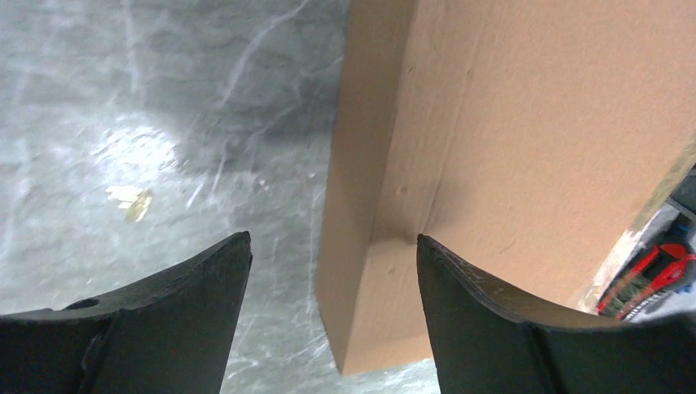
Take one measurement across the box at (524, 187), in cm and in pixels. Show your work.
Actual span ≈ 19.0 cm
Opposite edges: (327, 187), (674, 187)
Apparent span = 674 − 327 = 347 px
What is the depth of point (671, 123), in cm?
16.4
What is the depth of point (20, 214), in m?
0.157
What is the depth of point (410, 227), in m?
0.145
